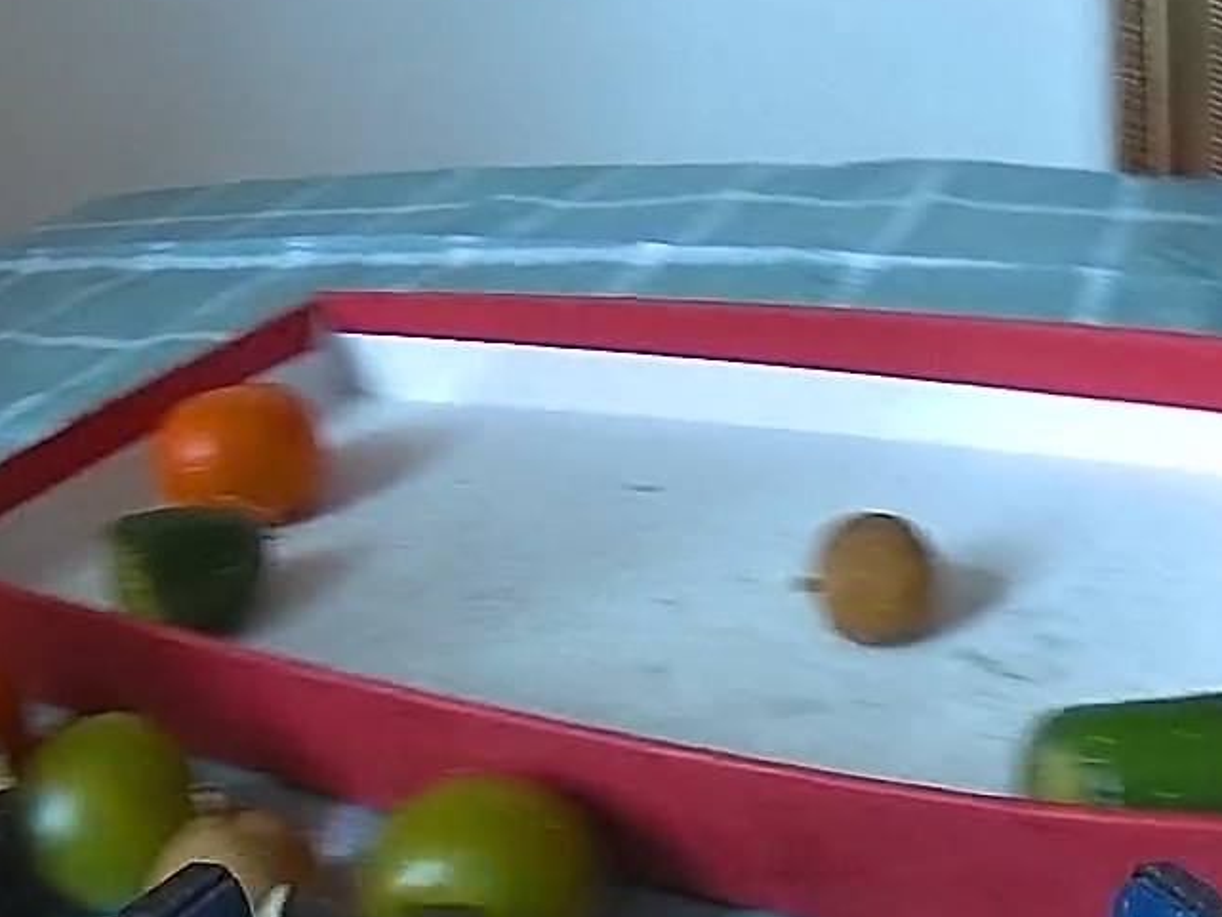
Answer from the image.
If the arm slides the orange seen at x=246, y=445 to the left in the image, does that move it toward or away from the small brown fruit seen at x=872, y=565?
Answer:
Away from.
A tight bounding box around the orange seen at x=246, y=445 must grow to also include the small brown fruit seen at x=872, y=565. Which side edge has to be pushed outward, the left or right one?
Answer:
Right.
